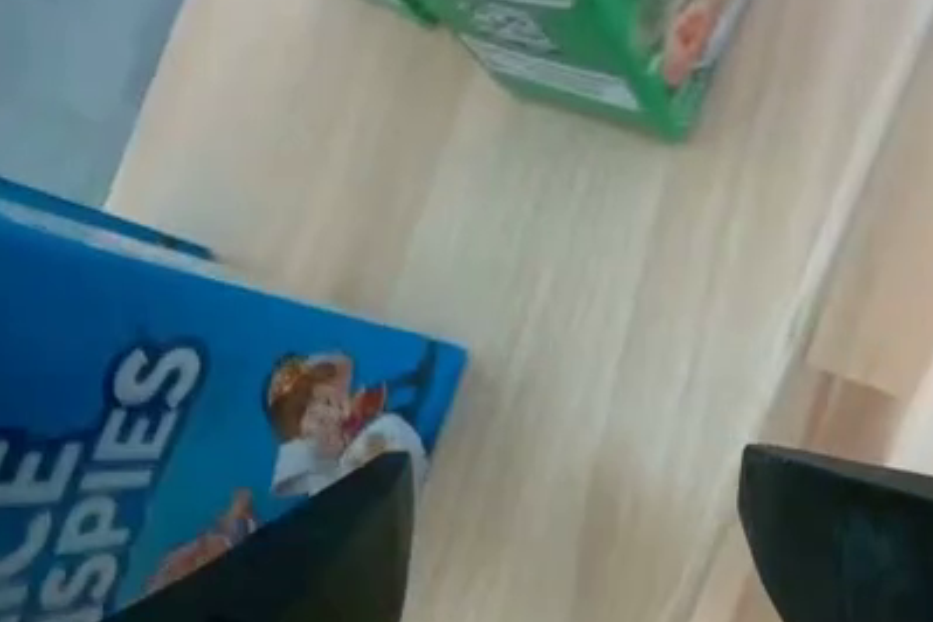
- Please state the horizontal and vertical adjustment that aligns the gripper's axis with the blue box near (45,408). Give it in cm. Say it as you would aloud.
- Six centimetres left, two centimetres up
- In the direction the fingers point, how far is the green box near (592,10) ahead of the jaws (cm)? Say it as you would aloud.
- Two centimetres
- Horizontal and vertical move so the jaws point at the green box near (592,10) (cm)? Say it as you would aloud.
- Zero centimetres right, six centimetres up
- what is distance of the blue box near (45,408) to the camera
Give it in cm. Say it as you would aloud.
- Eight centimetres
